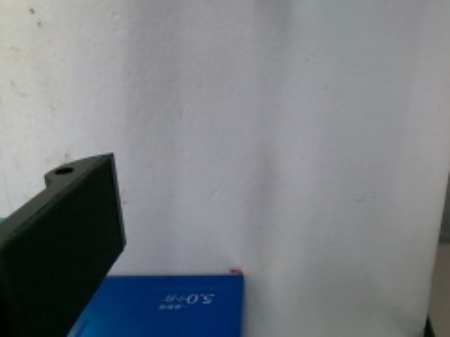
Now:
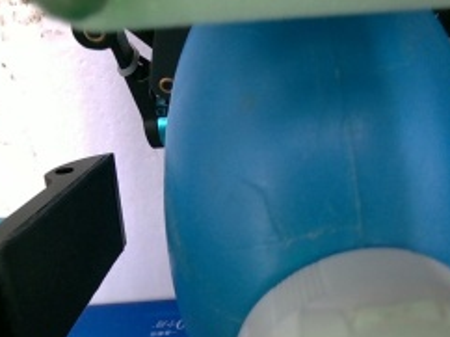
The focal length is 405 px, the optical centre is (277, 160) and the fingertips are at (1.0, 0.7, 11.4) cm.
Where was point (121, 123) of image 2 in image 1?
[148, 84]
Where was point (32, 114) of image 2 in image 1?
[56, 66]
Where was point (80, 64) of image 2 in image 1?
[113, 17]
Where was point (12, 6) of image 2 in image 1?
out of view
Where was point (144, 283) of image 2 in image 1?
[156, 256]
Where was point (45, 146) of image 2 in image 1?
[65, 100]
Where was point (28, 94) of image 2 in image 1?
[54, 43]
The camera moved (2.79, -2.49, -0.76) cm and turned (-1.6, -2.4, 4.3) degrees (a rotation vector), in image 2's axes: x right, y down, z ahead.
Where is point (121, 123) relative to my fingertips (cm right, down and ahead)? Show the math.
In image 1: (148, 84)
Lens distortion: small
With the camera's turn undone = (148, 84) rotated by (1.6, 2.4, -4.3) degrees = (160, 82)
Disparity in y = 82 − 123 = -41 px
Pixels from centre = 82 − 160 = -78 px
Depth = (focal length × move down − pixels from centre × move ahead) ÷ disparity = (405 × (-2.49) − (-78) × (-0.76)) ÷ (-41) = (-1008.45 − 59.28) ÷ (-41) = -1067.73 ÷ (-41) = 26.0 cm
Right of the camera = (x − centre x) × depth ÷ focal length = (121 − 277) × 26.0 ÷ 405 = -10.0 cm
Down from the camera = (y − centre y) × depth ÷ focal length = (123 − 160) × 26.0 ÷ 405 = -2.4 cm
From the fingertips = (right, down, depth) − fingertips = (-10.0, -2.4, 26.0) − (1.0, 0.7, 11.4) = (-11.0, -3.1, 14.6) cm
Between the fingers? no
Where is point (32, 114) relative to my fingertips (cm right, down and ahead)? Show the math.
In image 1: (56, 66)
Lens distortion: small
With the camera's turn undone = (56, 66) rotated by (1.6, 2.4, -4.3) degrees = (70, 72)
Disparity in y = 72 − 114 = -42 px
Pixels from centre = 72 − 160 = -88 px
Depth = (focal length × move down − pixels from centre × move ahead) ÷ disparity = (405 × (-2.49) − (-88) × (-0.76)) ÷ (-42) = (-1008.45 − 66.88) ÷ (-42) = -1075.33 ÷ (-42) = 25.6 cm
Right of the camera ≈ -15.6 cm
Down from the camera ≈ -2.9 cm
From the fingertips = (right, down, depth) − fingertips = (-15.6, -2.9, 25.6) − (1.0, 0.7, 11.4) = (-16.6, -3.6, 14.2) cm
Between the fingers? no
